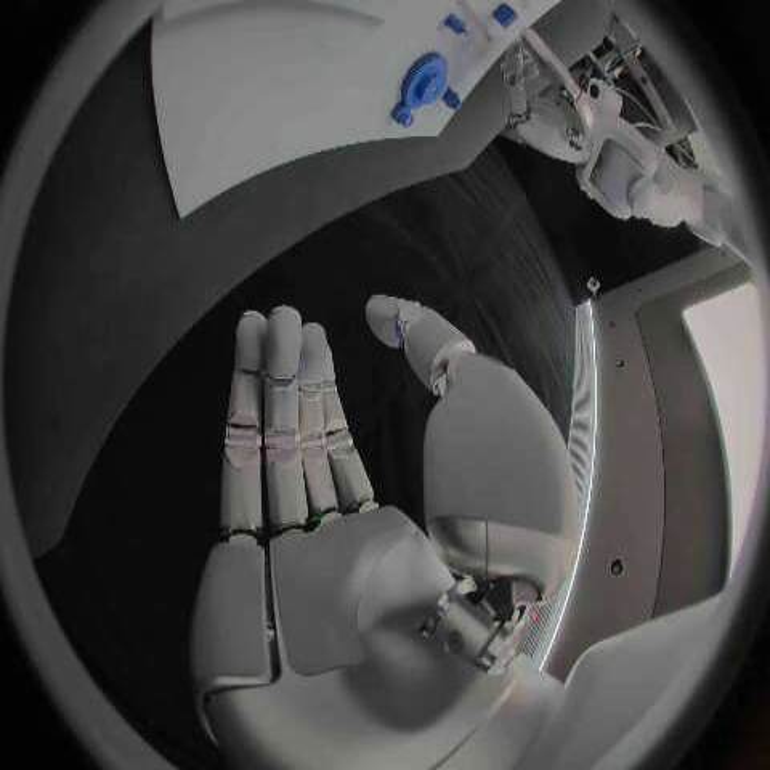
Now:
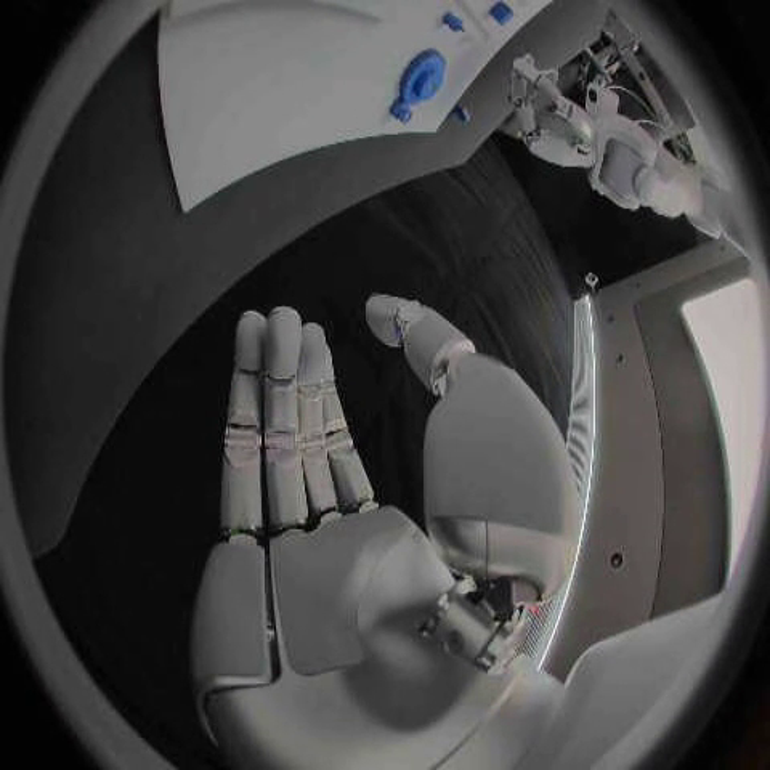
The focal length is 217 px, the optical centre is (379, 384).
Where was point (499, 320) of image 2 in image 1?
[500, 322]
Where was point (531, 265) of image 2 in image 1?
[532, 268]
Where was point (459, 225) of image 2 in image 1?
[460, 227]
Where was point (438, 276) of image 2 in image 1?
[439, 279]
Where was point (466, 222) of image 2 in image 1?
[467, 224]
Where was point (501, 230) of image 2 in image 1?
[502, 232]
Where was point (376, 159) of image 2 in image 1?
[377, 162]
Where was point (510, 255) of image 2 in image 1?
[511, 258]
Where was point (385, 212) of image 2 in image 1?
[387, 214]
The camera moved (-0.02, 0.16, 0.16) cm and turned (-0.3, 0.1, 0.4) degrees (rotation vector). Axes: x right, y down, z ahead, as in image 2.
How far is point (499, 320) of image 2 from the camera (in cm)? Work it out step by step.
Same point in image 1: (500, 322)
Lens distortion: too large to triangulate
Estimated depth ≈ 102.0 cm
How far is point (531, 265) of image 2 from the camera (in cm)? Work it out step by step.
Same point in image 1: (532, 268)
Lens distortion: too large to triangulate
Estimated depth ≈ 145.3 cm
